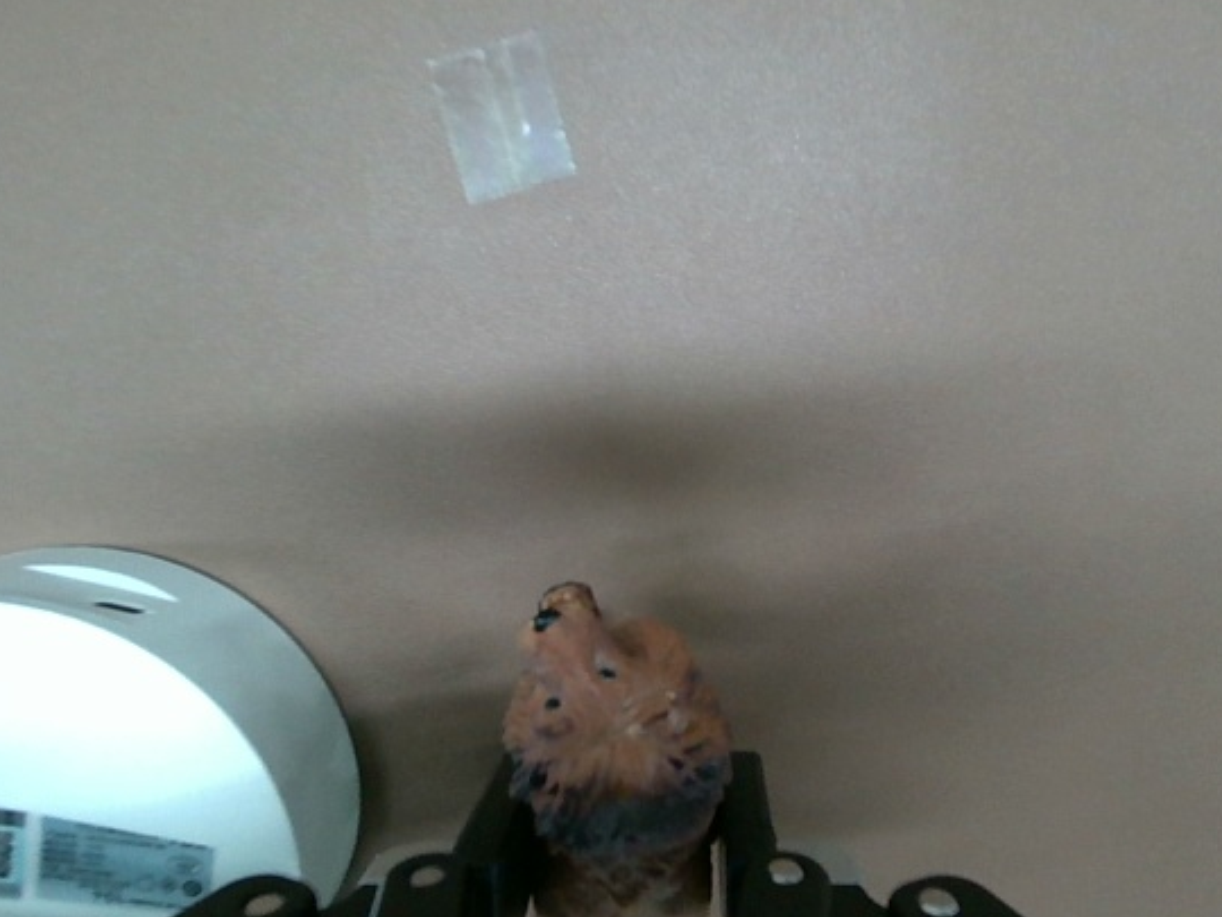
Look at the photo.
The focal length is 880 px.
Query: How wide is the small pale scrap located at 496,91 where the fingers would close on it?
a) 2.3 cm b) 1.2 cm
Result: a)
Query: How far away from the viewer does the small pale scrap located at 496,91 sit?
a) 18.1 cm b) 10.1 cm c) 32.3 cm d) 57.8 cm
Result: a)
